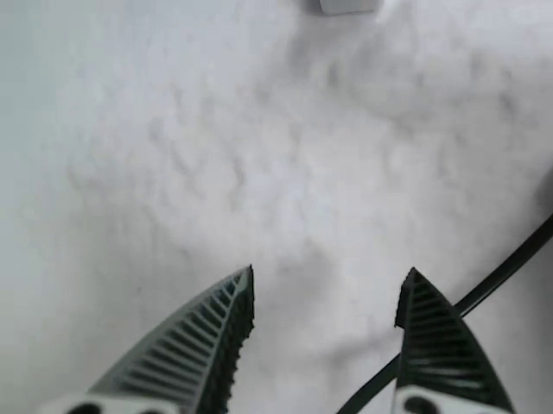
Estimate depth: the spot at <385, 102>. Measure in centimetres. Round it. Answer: 17 centimetres
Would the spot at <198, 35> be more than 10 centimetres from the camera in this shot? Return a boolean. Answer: true
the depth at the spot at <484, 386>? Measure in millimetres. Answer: 78 millimetres
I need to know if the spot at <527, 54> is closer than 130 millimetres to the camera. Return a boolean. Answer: false
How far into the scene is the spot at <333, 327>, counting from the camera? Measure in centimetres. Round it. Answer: 16 centimetres
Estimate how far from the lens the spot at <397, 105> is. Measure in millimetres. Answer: 173 millimetres
